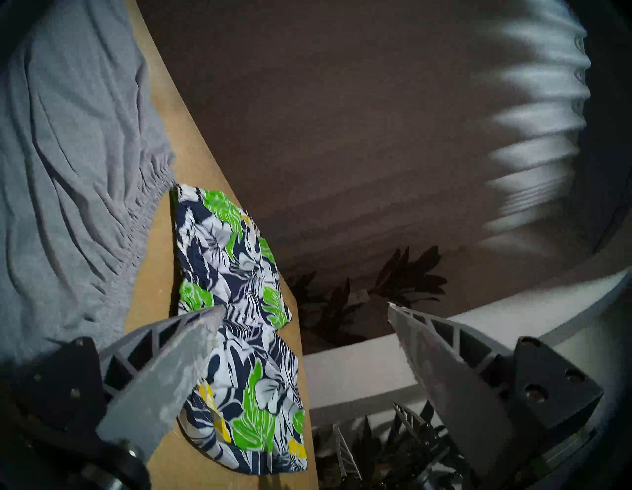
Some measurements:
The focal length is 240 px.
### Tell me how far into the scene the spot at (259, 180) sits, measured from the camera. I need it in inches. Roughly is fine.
Looks like 43 in.

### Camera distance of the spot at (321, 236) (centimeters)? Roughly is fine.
It's about 139 cm away.

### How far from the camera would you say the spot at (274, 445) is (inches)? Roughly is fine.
Roughly 14 in from the viewpoint.

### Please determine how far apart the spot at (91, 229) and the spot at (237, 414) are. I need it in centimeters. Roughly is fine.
I'd say 28 cm.

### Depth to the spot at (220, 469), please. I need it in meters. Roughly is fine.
I'd estimate 0.23 m.

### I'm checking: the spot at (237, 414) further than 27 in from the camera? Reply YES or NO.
NO

